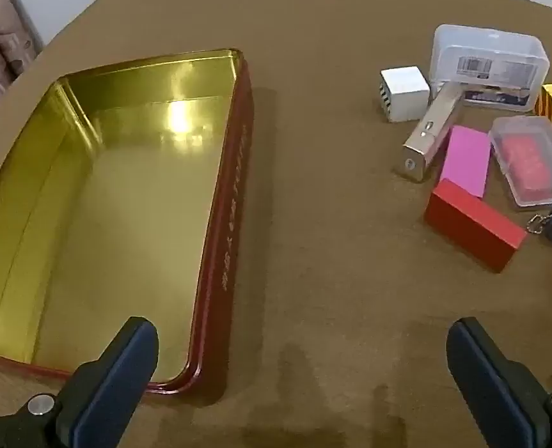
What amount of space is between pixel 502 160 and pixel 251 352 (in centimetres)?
20.9

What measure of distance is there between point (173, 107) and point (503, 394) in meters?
0.317

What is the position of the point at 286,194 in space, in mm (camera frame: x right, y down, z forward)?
(7, -20, 270)

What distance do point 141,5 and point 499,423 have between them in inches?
24.17

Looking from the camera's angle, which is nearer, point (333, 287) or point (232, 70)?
point (333, 287)

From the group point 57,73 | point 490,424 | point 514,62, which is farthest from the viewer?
point 57,73

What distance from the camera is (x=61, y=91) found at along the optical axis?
11.89 inches

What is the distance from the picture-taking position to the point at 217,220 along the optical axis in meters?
0.196

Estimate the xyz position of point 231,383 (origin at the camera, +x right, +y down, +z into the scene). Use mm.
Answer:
(-26, 89, 206)

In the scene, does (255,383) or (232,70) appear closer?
(255,383)

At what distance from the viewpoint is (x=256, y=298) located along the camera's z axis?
231 millimetres

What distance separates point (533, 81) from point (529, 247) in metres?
0.134

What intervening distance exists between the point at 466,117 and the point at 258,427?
0.897 ft

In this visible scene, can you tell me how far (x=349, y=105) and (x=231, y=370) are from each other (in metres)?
0.224

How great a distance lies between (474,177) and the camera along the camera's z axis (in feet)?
0.781

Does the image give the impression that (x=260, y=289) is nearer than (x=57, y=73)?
Yes

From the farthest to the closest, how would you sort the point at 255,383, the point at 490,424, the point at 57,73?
1. the point at 57,73
2. the point at 255,383
3. the point at 490,424

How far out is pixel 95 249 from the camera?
0.873ft

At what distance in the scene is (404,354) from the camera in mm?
200

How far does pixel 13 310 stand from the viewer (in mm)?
237

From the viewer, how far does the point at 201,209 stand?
0.881 ft

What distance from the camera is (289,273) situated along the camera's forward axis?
23.8 cm

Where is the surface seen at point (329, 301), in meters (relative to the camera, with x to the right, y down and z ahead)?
(0.031, 0.045, 0.224)
